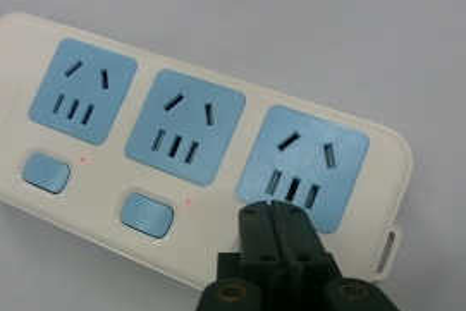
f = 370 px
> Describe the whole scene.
A white power strip with three light blue socket panels lies at an angle on a plain grey surface. Two blue buttons, each with a small red dot near it, are visible along its lower side. The dark jaws of a gripper reach in from the bottom edge and cover part of the strip near the right-hand socket.
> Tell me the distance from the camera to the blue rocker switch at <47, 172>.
~134 millimeters
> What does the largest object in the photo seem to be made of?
It seems to be made of hard plastic.
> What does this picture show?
It shows a white and blue power strip on a plain grey surface, with a dark gripper in front of it.
